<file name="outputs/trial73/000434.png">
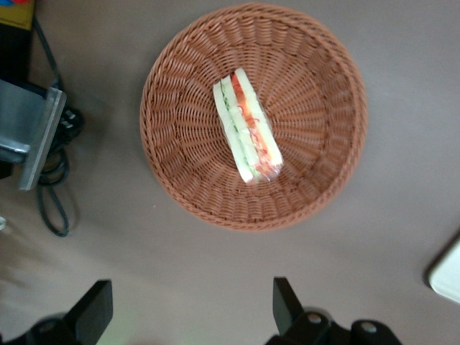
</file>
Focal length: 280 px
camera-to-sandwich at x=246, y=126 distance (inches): 12.5
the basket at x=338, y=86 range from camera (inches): 13.7
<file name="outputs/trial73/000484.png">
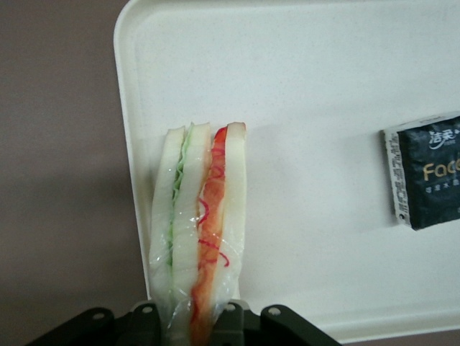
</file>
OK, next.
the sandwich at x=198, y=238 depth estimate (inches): 5.0
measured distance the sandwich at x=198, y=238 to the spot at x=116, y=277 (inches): 4.9
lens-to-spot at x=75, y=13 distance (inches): 7.3
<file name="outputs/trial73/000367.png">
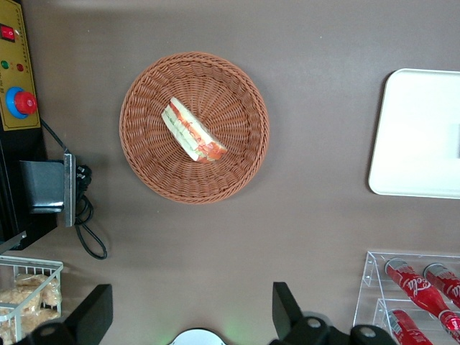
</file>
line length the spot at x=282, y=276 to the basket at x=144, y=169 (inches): 16.2
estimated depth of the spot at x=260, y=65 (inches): 22.1
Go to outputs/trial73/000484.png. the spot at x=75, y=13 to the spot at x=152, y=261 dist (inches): 6.8
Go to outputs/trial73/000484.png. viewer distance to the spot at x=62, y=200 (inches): 8.0
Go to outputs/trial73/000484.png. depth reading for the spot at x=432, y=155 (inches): 7.6
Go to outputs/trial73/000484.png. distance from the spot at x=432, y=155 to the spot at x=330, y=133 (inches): 2.8
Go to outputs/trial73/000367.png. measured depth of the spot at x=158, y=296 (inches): 27.3
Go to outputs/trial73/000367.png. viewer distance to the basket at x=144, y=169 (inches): 22.4
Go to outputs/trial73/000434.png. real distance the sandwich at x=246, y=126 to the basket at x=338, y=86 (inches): 5.3
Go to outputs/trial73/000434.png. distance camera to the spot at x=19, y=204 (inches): 18.9
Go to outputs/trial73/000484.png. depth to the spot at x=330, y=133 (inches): 8.2
